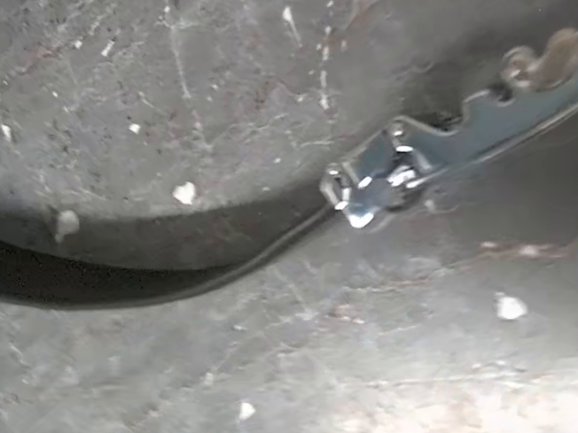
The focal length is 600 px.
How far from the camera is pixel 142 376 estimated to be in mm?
232

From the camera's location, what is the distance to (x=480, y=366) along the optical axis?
0.17 meters

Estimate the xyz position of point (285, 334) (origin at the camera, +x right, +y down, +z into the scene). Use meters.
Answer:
(0.001, 0.036, 0.203)

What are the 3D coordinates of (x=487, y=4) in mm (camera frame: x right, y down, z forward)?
(55, -55, 159)

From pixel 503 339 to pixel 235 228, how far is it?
3.67 inches

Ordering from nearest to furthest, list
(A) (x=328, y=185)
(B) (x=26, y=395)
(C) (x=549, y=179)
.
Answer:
(C) (x=549, y=179), (A) (x=328, y=185), (B) (x=26, y=395)

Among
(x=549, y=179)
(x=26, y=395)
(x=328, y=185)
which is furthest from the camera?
(x=26, y=395)

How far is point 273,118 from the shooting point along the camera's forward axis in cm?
19.5

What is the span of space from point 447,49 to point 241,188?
0.08m

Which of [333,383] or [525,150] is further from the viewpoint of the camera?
[333,383]

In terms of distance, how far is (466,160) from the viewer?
16.7 cm

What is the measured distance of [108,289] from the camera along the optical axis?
230 millimetres

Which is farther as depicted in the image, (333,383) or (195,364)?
(195,364)

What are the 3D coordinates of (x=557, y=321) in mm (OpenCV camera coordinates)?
(77, 29, 160)

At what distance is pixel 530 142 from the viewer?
0.16 m

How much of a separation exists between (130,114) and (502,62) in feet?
0.41

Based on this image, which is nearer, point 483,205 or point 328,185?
point 483,205

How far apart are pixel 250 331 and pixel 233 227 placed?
0.03 metres

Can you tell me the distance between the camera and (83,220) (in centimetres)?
23.5

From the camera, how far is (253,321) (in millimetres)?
208

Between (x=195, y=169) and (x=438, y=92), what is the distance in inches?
3.36

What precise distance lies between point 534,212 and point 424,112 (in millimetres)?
42

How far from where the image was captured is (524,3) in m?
0.15
